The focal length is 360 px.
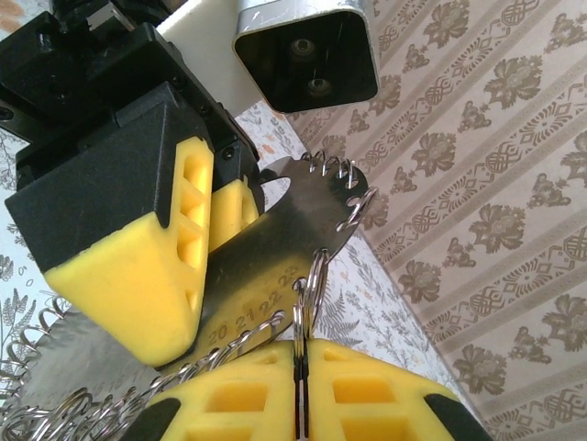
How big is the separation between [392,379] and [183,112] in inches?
3.60

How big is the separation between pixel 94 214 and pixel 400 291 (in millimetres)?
539

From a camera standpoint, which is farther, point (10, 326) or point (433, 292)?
point (433, 292)

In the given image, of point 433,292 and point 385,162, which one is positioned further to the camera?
point 385,162

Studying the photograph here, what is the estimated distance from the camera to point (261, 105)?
2.187ft

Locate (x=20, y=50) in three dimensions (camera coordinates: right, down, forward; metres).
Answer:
(-0.077, -0.047, 0.100)

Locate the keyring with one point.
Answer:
(310, 280)

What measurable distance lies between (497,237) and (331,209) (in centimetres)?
45.3

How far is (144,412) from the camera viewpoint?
0.201 feet

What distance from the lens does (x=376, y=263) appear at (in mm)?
548

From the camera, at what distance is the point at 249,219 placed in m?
0.15

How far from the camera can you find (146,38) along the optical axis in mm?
102

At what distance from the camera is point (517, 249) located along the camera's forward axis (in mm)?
463

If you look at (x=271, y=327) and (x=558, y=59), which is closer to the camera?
(x=271, y=327)

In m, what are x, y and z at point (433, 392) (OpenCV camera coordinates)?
(0.025, 0.031, 0.064)

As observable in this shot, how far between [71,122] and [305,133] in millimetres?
631

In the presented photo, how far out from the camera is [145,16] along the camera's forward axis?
0.14 m

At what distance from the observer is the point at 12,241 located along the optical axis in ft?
0.82
